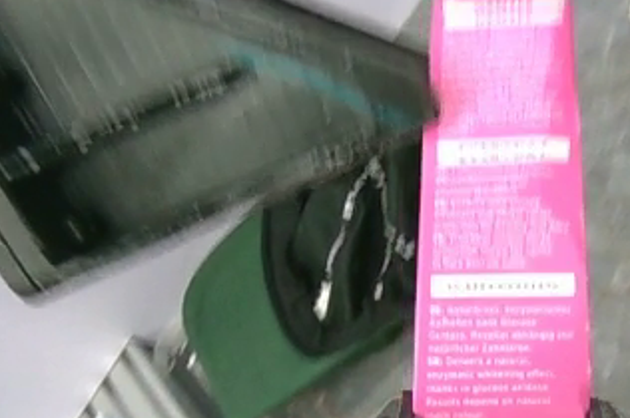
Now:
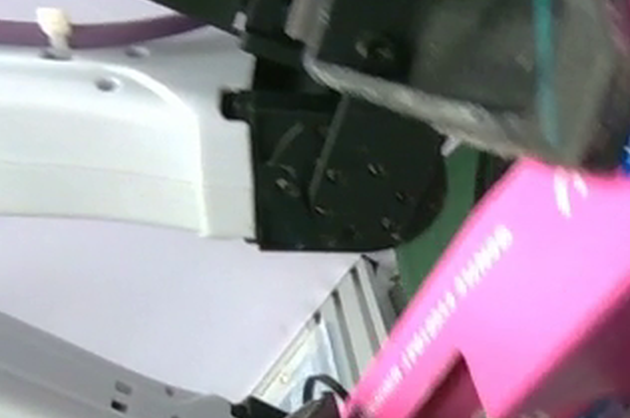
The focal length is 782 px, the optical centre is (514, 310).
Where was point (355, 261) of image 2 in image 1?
[125, 347]
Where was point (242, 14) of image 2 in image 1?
moved
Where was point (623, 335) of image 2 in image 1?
moved
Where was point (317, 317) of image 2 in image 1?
[91, 411]
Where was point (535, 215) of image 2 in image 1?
moved
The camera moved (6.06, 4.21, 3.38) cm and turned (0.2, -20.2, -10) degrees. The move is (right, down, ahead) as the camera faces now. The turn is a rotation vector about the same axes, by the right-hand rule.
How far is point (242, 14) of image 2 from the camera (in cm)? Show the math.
Same point in image 1: it moved, so can't triangulate
Estimated depth ≈ 22.4 cm
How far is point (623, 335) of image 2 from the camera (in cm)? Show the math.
Same point in image 1: it moved, so can't triangulate
Estimated depth ≈ 9.0 cm
